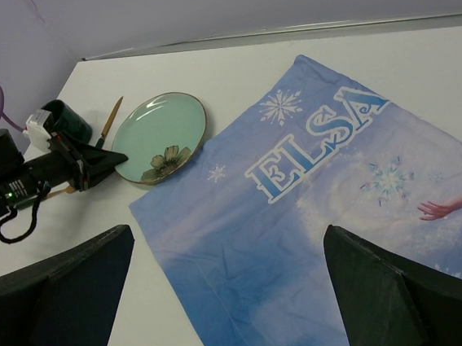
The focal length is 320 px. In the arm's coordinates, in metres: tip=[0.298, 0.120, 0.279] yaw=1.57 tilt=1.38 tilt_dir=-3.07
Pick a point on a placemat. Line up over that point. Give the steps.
Placemat: at (294, 237)
Where the gripper would land: (317, 310)
Error right in the image ≈ -0.017 m
Error up in the image ≈ 0.091 m
Image right, in the arm's axes = (cos(yaw), sin(yaw)) = (cos(1.57), sin(1.57)) = (0.001, 1.000)
Image up, in the arm's axes = (-sin(yaw), cos(yaw)) = (-1.000, 0.001)
Move = error right * image right + error up * image up = -0.017 * (0.001, 1.000) + 0.091 * (-1.000, 0.001) = (-0.091, -0.017) m
Goal = tip + move = (0.298, 0.120) + (-0.091, -0.017) = (0.207, 0.103) m
Length of the move = sqrt((-0.091)^2 + (-0.017)^2) = 0.093 m
Lined up before moving (within 0.02 m)? 0.093 >= 0.02, so no
